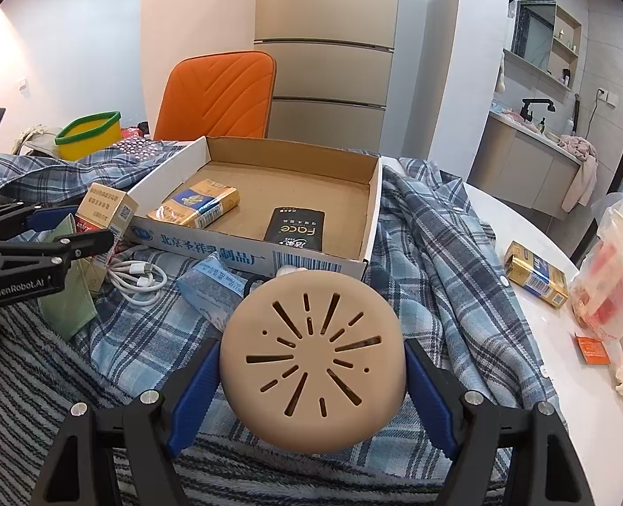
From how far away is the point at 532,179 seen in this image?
1.047m

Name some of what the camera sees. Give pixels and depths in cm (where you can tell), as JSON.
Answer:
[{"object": "white cable", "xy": [139, 276]}, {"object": "cardboard box", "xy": [374, 218], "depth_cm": 21.1}, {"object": "blue plaid shirt", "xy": [436, 245], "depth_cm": 23.0}, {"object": "white table", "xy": [547, 338]}, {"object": "black pack", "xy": [296, 229], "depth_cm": 22.5}, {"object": "light blue tissue pack", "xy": [210, 285], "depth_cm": 16.8}]

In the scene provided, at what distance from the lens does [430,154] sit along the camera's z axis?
1.097 m

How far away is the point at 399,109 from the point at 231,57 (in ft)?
4.022

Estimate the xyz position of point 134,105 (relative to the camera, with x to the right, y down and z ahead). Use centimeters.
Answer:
(-208.0, -177.9, 237.4)

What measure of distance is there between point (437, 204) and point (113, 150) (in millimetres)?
517

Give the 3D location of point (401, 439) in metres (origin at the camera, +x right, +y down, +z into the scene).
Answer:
(0.051, 0.104, 0.121)

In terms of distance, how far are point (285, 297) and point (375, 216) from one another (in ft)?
0.412

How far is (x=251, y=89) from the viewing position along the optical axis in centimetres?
45.0

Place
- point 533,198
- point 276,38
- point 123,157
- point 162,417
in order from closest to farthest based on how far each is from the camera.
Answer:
1. point 162,417
2. point 123,157
3. point 276,38
4. point 533,198

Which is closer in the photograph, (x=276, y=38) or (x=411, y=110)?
(x=276, y=38)

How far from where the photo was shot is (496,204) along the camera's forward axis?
0.374 m

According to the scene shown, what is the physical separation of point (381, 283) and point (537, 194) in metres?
1.529

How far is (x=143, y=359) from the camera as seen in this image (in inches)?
5.78

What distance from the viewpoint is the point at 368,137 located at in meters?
1.016

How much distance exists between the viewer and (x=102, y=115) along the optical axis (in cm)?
37.9

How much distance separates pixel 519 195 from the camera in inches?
44.64

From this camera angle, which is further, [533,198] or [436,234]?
[533,198]
